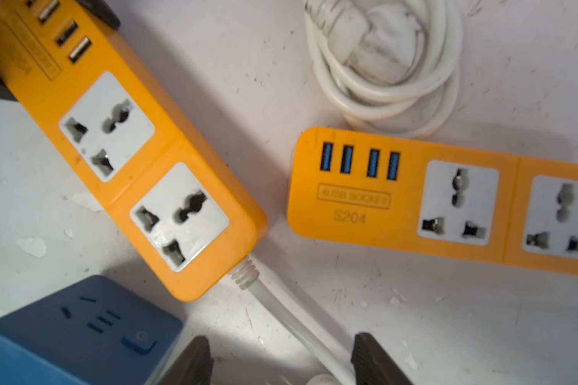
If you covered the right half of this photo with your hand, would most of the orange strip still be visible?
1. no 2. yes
2. yes
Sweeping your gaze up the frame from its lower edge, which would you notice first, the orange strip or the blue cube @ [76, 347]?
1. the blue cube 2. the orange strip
1. the blue cube
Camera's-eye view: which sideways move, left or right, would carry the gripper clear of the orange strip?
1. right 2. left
1. right
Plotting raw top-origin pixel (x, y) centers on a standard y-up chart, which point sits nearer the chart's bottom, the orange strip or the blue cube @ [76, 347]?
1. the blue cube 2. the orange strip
2. the orange strip
